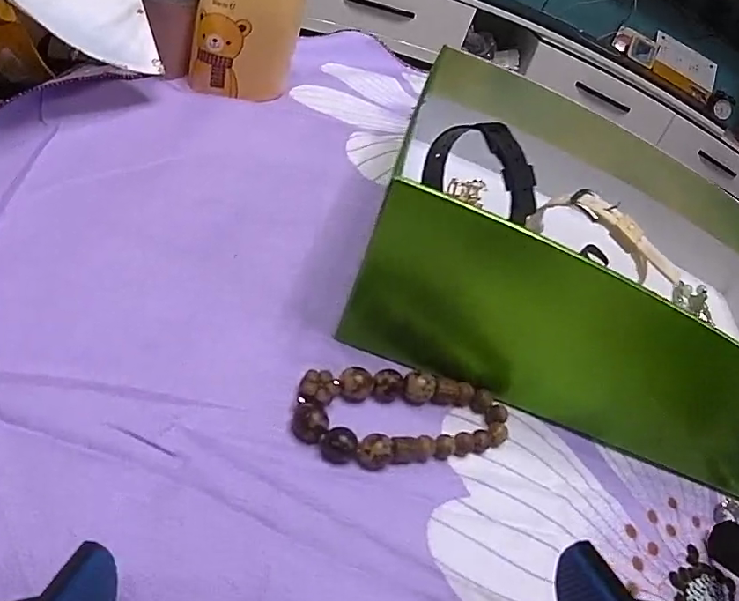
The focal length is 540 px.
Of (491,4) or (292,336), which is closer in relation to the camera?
(292,336)

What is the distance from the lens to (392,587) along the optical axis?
0.141 metres

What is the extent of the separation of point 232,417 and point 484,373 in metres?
0.094

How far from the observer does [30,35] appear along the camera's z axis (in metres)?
0.258

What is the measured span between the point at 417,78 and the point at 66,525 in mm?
455

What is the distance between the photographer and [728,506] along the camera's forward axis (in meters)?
0.205

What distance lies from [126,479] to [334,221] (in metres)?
0.160

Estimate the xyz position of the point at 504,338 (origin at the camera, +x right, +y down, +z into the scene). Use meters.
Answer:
(0.047, 0.013, 0.186)

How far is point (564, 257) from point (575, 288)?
1.3 centimetres

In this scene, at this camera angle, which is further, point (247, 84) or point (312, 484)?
point (247, 84)

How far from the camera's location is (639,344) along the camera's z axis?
17.3 cm

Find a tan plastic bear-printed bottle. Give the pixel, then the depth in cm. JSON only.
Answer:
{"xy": [254, 11], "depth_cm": 30.0}

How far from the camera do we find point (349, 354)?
201 mm

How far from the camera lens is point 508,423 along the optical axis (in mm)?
202

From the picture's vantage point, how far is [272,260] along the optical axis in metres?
0.227

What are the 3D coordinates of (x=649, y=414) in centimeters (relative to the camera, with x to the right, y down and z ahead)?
(11.3, 4.1, 19.3)

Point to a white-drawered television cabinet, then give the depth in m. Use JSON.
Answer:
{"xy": [588, 69], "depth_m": 1.679}

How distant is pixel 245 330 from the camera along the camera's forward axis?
195 mm
